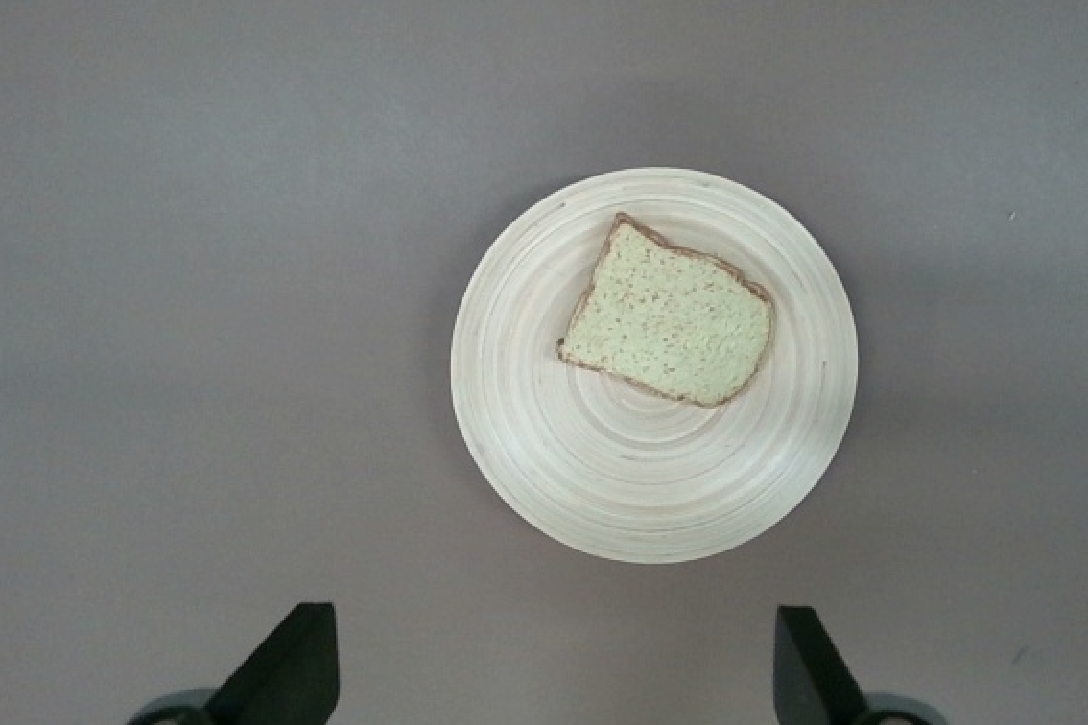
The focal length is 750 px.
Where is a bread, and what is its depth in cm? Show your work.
Position in the image: (668, 315)
Edge pixels: (589, 285), (761, 362)
Size in the image = sqrt((761 - 589)^2 + (362 - 285)^2) = 188 px
Real size ≈ 14.1 cm
Depth = focal length * real size / size in the image = 750 * 14.1 / 188 = 56.2 cm
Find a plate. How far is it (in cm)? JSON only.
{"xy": [616, 478], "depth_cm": 59.4}
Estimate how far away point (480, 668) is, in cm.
65.4
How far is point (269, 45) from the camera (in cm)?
54.6
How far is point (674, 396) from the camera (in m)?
0.572
